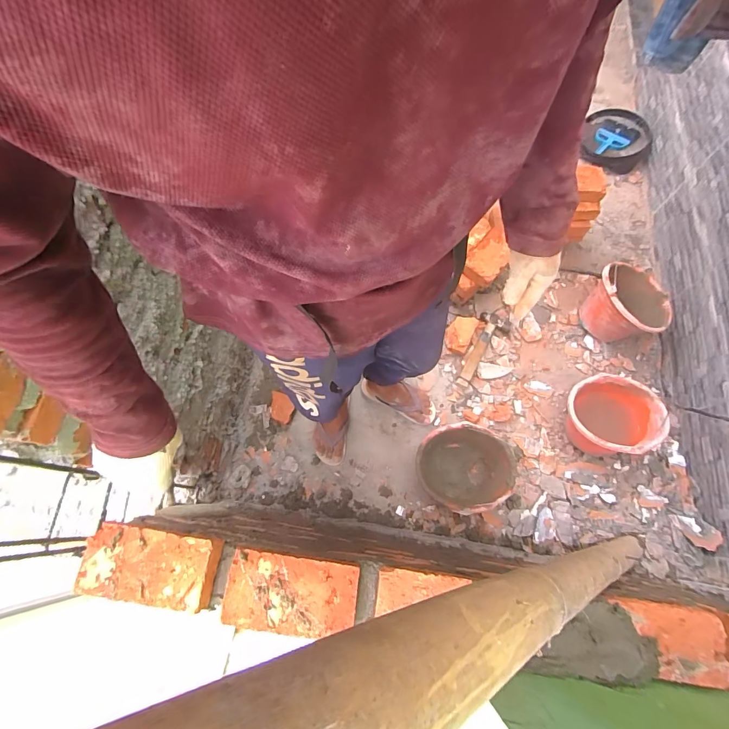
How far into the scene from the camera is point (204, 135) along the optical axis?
15.6 cm

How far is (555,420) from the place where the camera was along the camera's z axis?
1.214m

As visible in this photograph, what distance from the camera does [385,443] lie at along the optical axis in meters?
1.186

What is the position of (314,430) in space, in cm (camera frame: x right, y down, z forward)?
(-15.6, 20.7, 118.3)

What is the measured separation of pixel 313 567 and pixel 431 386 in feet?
2.616

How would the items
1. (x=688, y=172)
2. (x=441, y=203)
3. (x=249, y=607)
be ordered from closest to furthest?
(x=441, y=203)
(x=249, y=607)
(x=688, y=172)

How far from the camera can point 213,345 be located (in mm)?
931

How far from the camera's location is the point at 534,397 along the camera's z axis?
4.076 feet

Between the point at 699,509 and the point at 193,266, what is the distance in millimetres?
1387

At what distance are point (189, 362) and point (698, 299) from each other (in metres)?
1.497

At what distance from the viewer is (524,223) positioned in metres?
0.490

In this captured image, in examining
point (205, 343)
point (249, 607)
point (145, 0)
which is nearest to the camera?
point (145, 0)

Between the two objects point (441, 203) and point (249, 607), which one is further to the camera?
point (249, 607)

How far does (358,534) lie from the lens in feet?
3.167

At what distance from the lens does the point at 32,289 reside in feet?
0.966

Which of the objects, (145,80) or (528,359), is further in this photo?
(528,359)

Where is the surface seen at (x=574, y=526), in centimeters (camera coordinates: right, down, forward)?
(60.5, 46.9, 109.6)

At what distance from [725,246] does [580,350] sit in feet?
1.585

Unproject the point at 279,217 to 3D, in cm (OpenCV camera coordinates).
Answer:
(-5.8, -10.0, 26.0)

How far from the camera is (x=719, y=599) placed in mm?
866

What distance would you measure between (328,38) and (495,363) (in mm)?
1235

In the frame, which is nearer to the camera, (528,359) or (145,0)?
(145,0)

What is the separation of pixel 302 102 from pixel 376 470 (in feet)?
3.603
